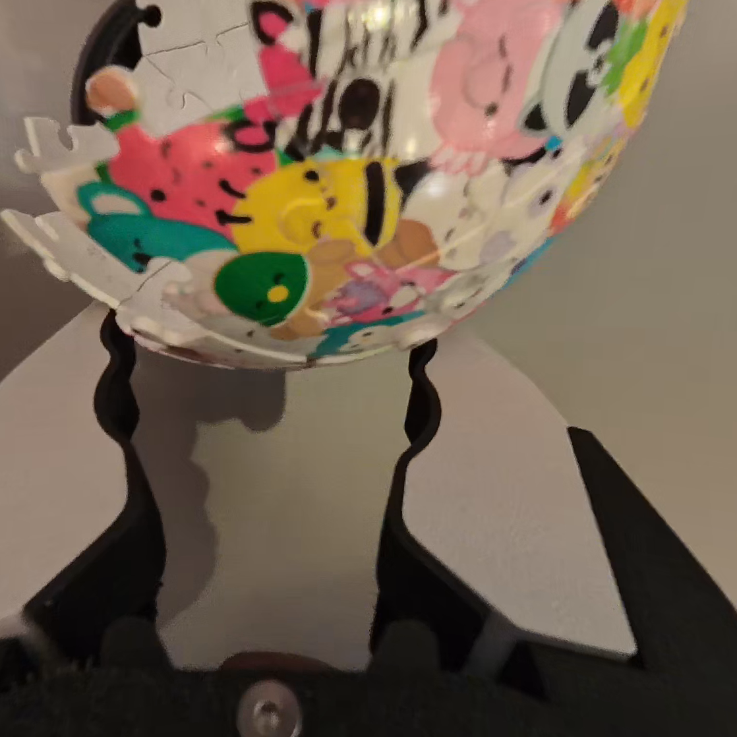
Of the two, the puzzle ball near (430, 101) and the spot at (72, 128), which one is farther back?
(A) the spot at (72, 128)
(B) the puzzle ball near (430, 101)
A
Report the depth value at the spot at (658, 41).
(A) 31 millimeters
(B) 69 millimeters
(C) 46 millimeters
B
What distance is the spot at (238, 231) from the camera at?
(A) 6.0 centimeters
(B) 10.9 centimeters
A
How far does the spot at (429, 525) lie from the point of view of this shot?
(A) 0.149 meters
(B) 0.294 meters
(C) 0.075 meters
C
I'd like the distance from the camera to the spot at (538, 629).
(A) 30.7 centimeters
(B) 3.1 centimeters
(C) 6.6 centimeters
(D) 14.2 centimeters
C
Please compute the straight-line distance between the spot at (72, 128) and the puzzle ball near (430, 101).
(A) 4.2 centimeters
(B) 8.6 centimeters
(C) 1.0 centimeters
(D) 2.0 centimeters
B
